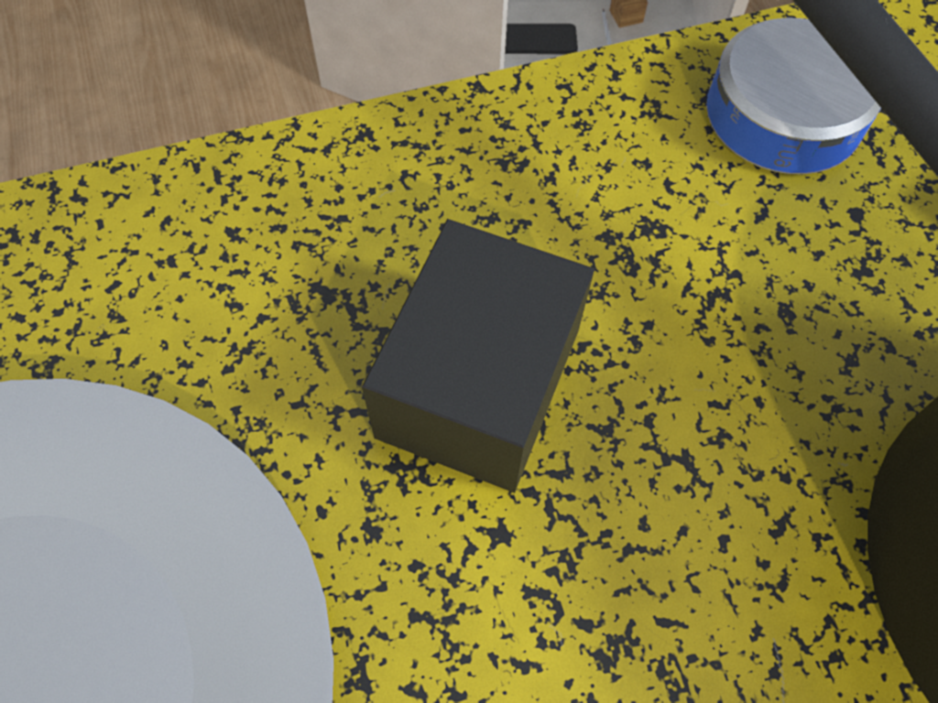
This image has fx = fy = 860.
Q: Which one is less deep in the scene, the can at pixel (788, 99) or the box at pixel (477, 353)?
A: the box
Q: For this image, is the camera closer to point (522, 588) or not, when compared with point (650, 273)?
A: yes
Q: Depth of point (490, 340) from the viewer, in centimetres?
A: ~34.3 cm
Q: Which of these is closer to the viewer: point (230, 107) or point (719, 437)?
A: point (719, 437)
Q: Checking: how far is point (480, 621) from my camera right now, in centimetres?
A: ~34.9 cm
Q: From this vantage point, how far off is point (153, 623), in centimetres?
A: ~34.3 cm
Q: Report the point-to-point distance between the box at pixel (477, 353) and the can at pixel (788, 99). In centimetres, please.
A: ~22.4 cm
